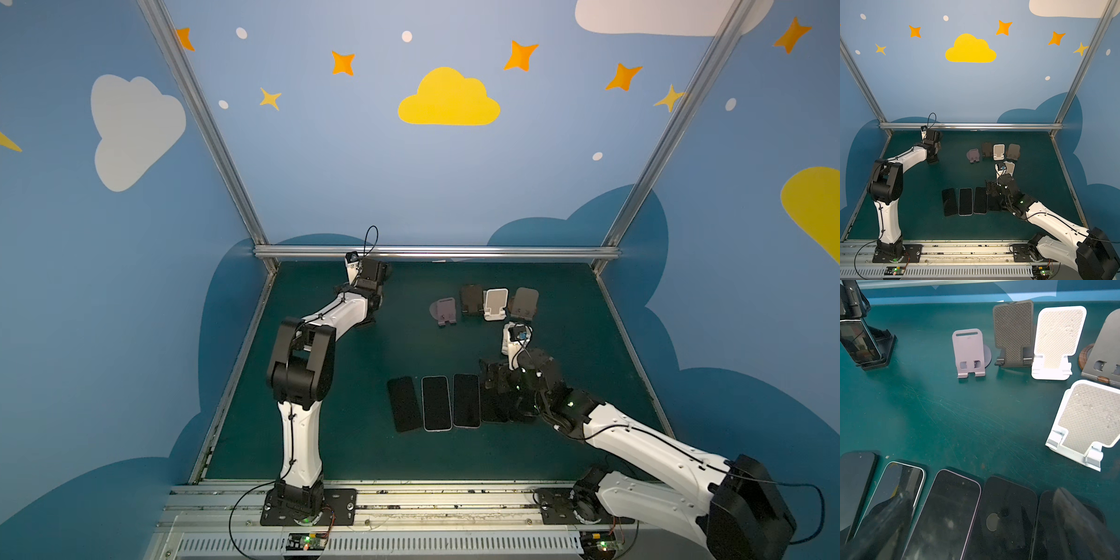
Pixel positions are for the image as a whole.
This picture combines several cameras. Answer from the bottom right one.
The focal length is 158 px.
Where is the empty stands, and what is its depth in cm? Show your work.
Pixel: (1013, 333)
Endpoints: (994, 335), (1034, 333)
Size in pixels = √((1034 - 994)² + (335 - 333)²) = 40 px
Actual size ≈ 7.0 cm
Distance = focal length · actual size / size in pixels = 158 · 7.0 / 40 = 27.6 cm
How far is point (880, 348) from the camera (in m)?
0.415
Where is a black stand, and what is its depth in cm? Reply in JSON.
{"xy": [883, 350], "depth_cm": 40.9}
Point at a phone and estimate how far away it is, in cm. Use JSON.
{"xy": [858, 340], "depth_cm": 34.8}
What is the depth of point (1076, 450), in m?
0.210
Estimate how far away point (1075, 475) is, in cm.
21.2
